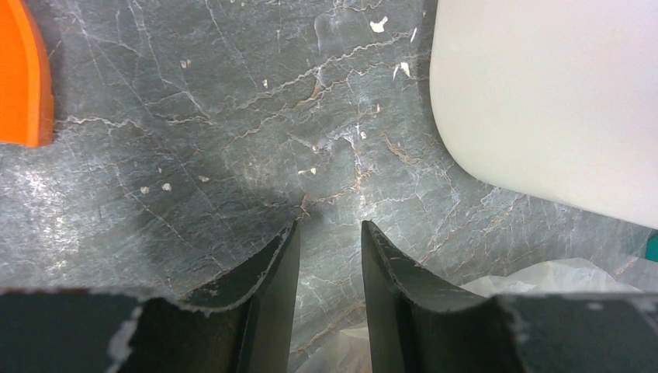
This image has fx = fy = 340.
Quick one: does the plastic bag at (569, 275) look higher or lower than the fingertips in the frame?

In the frame, the plastic bag at (569, 275) appears lower than the fingertips.

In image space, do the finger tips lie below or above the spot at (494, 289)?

In the picture, the finger tips are above the spot at (494, 289).

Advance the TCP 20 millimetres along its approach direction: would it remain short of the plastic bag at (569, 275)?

Yes

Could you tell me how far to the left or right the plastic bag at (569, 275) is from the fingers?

Roughly 0.203 metres right for the plastic bag at (569, 275).

